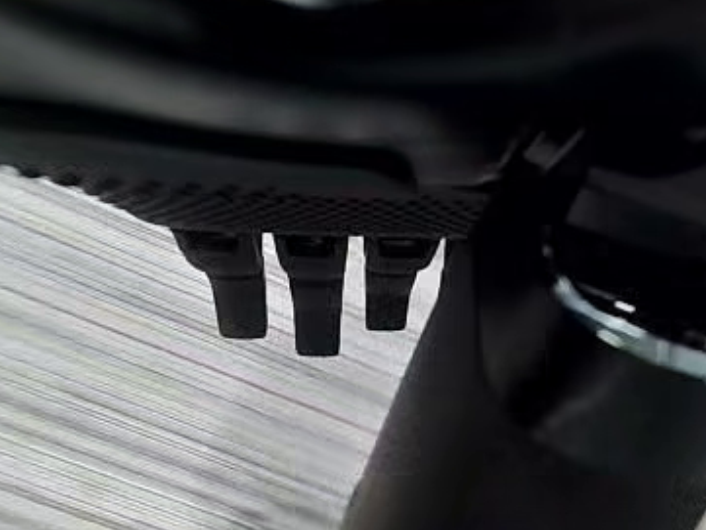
Compared with the spot at (351, 392), is the spot at (296, 223) farther from the camera?
No.
Quick one: the spot at (73, 349) nearer the lens than the spot at (311, 188)?
No.
Say the depth of the spot at (687, 499).
Approx. 7.2 centimetres.
If I'm looking through this camera, how far away is the spot at (61, 464)?
Approx. 53.4 centimetres.
